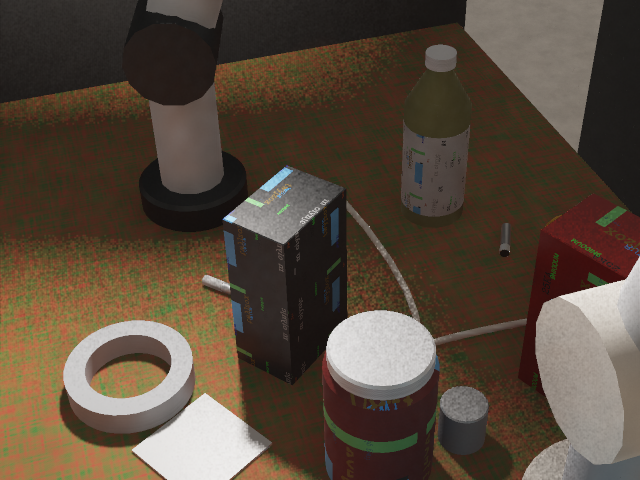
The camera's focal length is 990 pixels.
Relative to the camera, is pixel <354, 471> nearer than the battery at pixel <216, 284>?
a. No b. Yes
b
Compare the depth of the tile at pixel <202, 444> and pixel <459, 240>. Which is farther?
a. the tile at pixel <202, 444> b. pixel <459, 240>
b
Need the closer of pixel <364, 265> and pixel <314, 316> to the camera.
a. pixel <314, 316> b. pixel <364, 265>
a
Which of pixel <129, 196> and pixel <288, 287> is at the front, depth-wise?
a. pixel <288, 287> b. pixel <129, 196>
a
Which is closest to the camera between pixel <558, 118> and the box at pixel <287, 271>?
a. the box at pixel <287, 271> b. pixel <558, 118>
a
